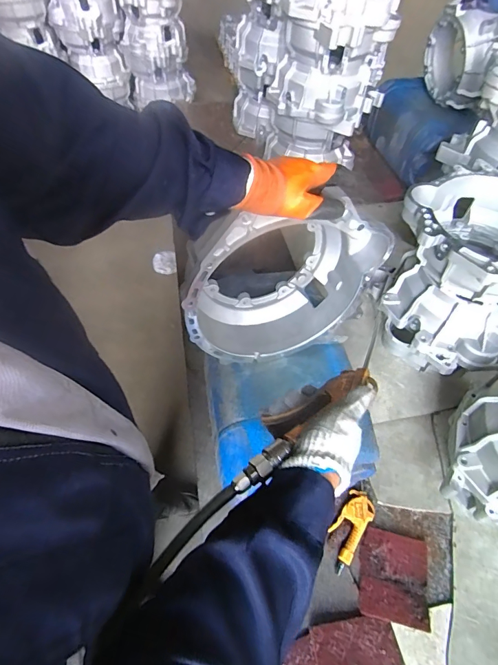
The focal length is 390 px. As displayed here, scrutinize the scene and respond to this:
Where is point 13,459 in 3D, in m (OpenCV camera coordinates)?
(-0.106, 0.057, 0.175)

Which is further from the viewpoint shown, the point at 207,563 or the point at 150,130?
the point at 150,130

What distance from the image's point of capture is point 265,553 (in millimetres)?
276

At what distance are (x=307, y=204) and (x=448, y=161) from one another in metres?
0.860

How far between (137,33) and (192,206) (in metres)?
2.061

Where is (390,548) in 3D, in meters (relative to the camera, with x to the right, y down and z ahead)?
(0.280, 0.428, 0.771)

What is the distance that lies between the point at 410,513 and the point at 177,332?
1027 millimetres

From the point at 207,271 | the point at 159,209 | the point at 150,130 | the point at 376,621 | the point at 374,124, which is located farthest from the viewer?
the point at 374,124

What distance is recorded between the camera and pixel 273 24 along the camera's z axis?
4.434 ft

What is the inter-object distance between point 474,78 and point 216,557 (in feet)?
4.890

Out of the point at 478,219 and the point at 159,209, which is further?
the point at 478,219

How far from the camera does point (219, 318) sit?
74.9cm

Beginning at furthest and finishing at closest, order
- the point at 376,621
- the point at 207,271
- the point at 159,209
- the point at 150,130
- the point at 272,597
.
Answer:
the point at 376,621, the point at 207,271, the point at 159,209, the point at 150,130, the point at 272,597

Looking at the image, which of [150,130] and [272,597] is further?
[150,130]

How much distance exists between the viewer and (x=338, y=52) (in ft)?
3.711

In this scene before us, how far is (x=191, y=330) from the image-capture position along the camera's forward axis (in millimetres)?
624

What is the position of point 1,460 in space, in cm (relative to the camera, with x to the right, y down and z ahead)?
(-10.9, 5.6, 17.1)

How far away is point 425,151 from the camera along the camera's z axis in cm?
132.0

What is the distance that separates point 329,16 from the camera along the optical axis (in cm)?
102.1

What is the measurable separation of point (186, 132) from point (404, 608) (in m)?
0.854

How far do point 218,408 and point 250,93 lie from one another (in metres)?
1.376

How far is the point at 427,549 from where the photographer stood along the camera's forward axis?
0.772m

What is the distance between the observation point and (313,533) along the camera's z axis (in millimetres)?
301
